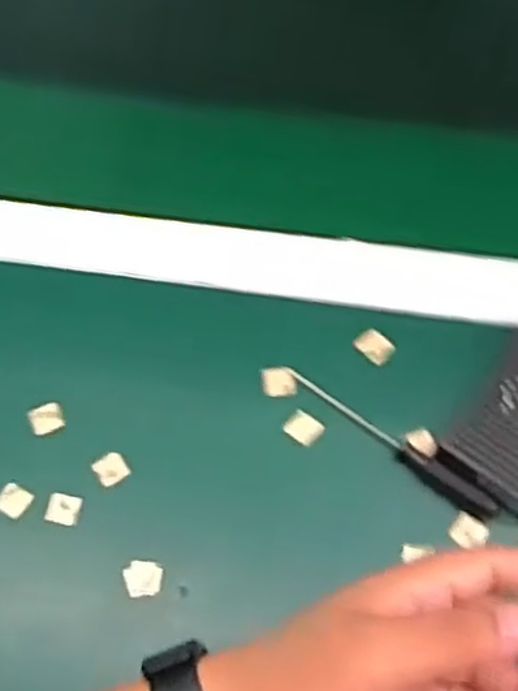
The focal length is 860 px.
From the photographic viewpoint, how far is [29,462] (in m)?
0.47

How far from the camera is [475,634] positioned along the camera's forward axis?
0.30m

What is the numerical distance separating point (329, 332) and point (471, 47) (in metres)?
0.44

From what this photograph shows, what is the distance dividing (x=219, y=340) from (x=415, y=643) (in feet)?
0.79

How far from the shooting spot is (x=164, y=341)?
0.51 meters

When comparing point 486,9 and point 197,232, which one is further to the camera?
point 486,9

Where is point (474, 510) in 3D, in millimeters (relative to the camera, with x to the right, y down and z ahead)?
(113, 87, 450)

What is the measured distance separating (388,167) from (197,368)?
44.7 cm

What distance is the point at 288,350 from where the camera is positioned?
0.50 metres

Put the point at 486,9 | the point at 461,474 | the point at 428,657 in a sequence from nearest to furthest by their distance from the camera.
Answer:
the point at 428,657 → the point at 461,474 → the point at 486,9

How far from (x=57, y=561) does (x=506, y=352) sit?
269 millimetres

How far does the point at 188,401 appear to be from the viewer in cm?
48.6

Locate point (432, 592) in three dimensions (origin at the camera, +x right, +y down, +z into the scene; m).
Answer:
(0.069, 0.099, 0.341)

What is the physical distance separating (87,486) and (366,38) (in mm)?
562

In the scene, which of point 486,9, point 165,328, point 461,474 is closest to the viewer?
point 461,474

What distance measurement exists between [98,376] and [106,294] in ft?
0.19

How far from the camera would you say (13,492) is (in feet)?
1.52

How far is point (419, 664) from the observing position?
0.990 feet

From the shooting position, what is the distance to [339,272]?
20.30 inches

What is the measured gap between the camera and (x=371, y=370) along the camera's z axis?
0.49 metres

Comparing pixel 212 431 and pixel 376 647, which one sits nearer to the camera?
pixel 376 647

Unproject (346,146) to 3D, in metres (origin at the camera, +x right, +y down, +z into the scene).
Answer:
(0.086, -0.196, 0.868)
